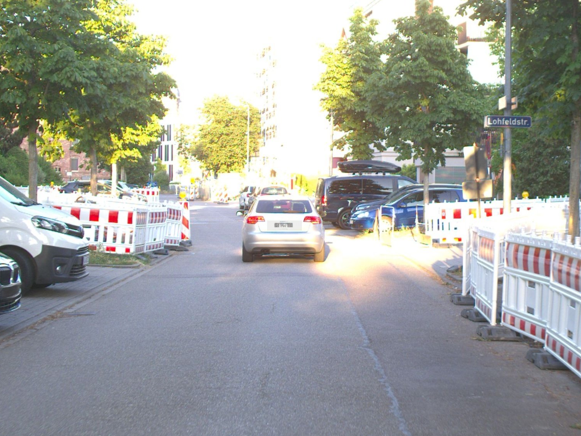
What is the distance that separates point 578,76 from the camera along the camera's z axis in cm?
2274

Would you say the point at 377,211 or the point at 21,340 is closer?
the point at 21,340

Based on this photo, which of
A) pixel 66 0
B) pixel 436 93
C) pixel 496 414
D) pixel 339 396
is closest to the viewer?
pixel 496 414

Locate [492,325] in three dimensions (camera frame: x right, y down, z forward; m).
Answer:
(2.34, 1.23, 15.30)

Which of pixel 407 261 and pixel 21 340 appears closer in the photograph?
pixel 21 340

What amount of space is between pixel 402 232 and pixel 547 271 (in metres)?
27.5

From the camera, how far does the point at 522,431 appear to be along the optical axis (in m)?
8.48

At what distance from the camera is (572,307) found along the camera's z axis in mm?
11184

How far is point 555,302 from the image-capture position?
40.6ft

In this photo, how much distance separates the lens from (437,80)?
128ft

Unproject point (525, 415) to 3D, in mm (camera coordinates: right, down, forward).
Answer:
(1624, 1355, 9120)

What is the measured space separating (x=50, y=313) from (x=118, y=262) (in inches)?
379

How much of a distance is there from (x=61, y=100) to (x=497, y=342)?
49.8 ft

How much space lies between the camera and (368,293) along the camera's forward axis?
19.6 m

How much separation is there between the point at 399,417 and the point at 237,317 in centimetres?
693

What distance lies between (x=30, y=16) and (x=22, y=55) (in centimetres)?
77

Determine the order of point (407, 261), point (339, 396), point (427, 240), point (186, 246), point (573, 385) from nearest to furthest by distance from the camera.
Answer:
point (339, 396) < point (573, 385) < point (407, 261) < point (186, 246) < point (427, 240)

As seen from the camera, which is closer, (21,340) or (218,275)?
(21,340)

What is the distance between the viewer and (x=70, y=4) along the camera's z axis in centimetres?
2568

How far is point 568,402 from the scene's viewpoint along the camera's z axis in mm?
9795

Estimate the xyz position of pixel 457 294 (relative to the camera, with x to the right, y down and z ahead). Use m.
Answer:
(2.50, 1.14, 19.83)

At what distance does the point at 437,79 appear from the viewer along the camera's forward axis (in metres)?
38.8

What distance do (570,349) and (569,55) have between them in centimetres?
1300
